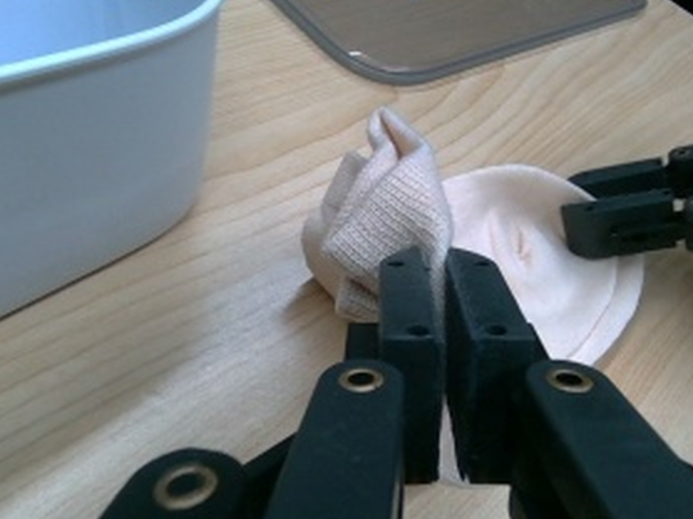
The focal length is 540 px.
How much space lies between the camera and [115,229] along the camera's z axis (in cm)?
15.5

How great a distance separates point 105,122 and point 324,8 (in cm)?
19.4

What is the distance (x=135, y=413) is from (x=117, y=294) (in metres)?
0.038

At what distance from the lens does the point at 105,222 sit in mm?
149

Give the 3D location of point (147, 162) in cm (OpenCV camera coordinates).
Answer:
(-5.1, -2.5, 14.3)

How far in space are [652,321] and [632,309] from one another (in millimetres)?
18

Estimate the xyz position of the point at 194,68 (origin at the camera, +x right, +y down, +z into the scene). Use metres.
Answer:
(-0.036, -0.046, 0.133)

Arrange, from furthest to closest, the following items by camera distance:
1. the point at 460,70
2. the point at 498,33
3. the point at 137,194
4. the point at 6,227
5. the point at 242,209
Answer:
the point at 498,33 → the point at 460,70 → the point at 242,209 → the point at 137,194 → the point at 6,227

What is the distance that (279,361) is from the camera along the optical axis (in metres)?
0.163

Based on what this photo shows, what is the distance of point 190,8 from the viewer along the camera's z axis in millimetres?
149

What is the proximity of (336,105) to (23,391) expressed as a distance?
6.39 inches

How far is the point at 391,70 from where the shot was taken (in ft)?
0.862

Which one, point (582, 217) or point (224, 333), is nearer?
point (224, 333)

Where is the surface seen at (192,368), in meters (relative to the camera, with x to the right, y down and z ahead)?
(-0.043, 0.031, 0.156)

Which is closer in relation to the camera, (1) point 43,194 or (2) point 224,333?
(1) point 43,194

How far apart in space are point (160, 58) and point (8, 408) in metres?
0.094

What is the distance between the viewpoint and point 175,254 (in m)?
0.177

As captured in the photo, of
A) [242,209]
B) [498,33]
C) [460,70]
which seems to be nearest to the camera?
[242,209]

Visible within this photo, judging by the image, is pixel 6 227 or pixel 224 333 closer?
pixel 6 227

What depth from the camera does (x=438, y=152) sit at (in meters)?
0.239

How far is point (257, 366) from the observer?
16.0 centimetres

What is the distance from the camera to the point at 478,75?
28.5 centimetres
